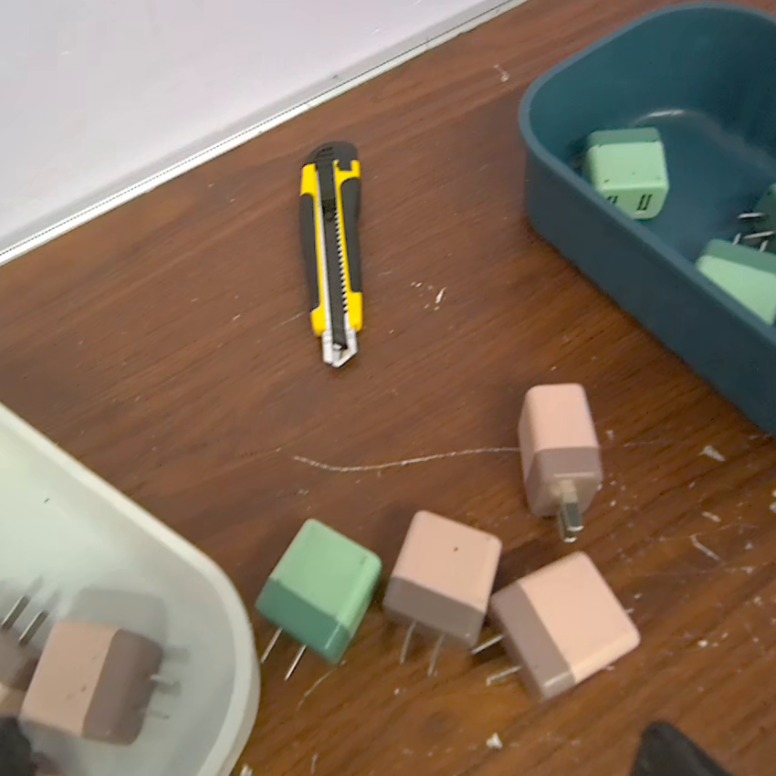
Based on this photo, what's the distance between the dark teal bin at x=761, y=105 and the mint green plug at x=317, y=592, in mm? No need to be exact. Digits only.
365
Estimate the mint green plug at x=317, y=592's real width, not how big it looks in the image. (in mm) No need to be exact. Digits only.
42
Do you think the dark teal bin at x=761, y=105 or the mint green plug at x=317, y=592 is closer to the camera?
mint green plug
